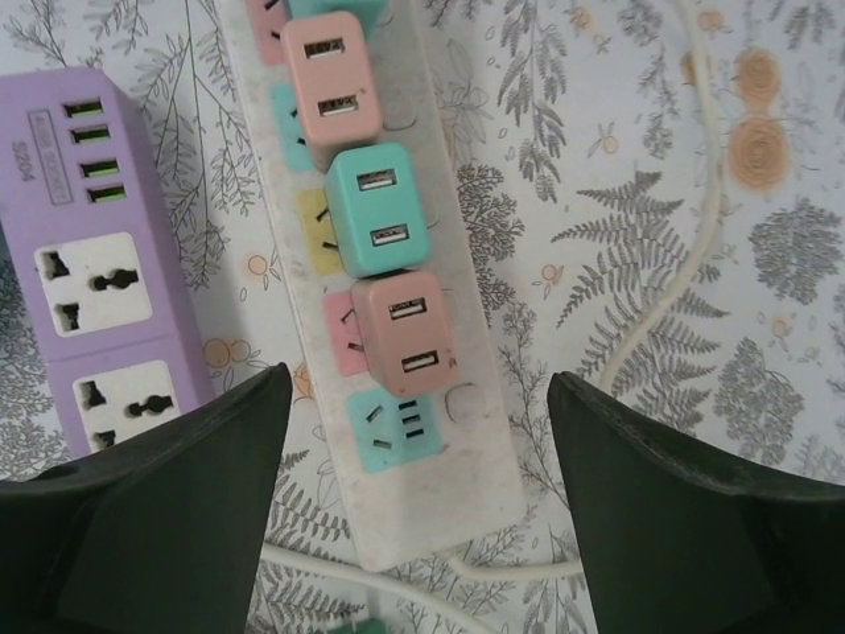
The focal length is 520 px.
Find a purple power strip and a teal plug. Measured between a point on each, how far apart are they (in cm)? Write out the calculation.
Purple power strip: pixel (77, 168), depth ≈ 18.8 cm
Teal plug: pixel (376, 211), depth ≈ 16.6 cm
Gap in the image plane ≈ 11.4 cm
Depth gap = 18.8 - 16.6 = 2.2 cm
Total distance = √(gap in the image plane² + depth gap²) = √(11.4² + 2.2²) = 11.6 cm
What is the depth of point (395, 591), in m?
0.25
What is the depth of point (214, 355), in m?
0.23
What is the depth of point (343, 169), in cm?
16.3
